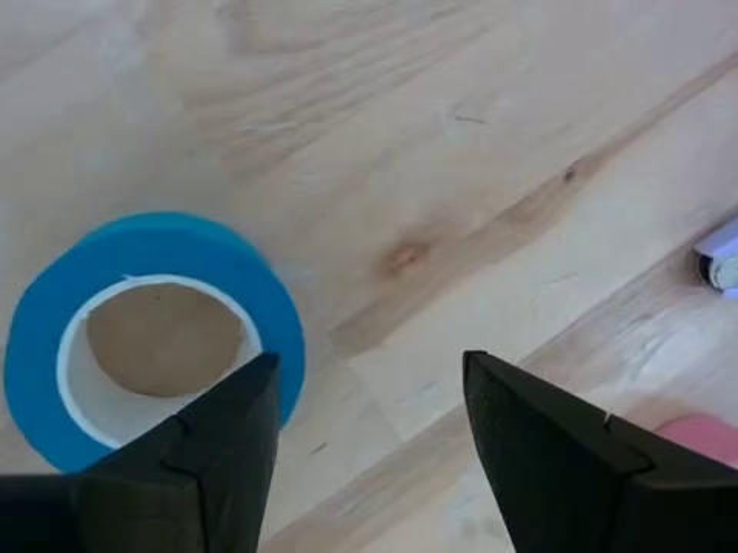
[request] how far left or right do the fingers have to go to be in line with the blue tape roll seen at (x=177, y=245)
[reply] 1.5 inches to the left
[request] In the gripper's camera frame: up or down to point at the blue tape roll seen at (x=177, y=245)?
[reply] Up
